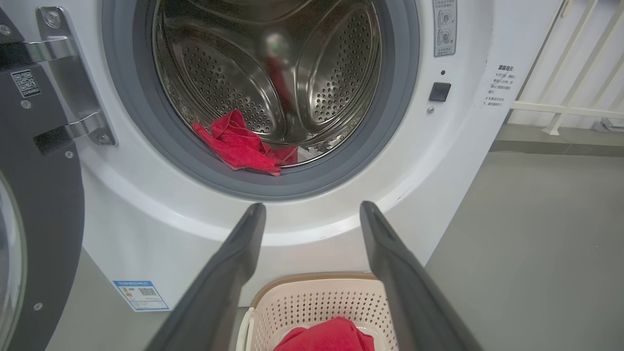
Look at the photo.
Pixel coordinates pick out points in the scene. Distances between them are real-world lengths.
Prompt: Please estimate how far the spot at (281, 324) lies from the spot at (392, 173). No need to be exact. Tell me briefly.
Response: roughly 0.35 meters

Prompt: Please estimate how far the spot at (190, 148) lies from the spot at (562, 70). No need to be exact. Tell me briefly.
Response: roughly 1.71 meters

Prompt: Please estimate how far the spot at (493, 217) lies from the spot at (346, 319). No need to be exact. Tell me briefly.
Response: roughly 0.72 meters

Prompt: Please report the distance between the lens and the spot at (493, 217). No need to be exact. Tell me briefly.
Response: That's 0.84 meters.

Prompt: which of the spot at (404, 162) and the spot at (346, 319) does the camera see from farther away
Tell me briefly.
Response: Looks like the spot at (346, 319).

Prompt: does the camera sit more than 0.6 meters from the spot at (281, 324)
Reply YES or NO.
Response: NO

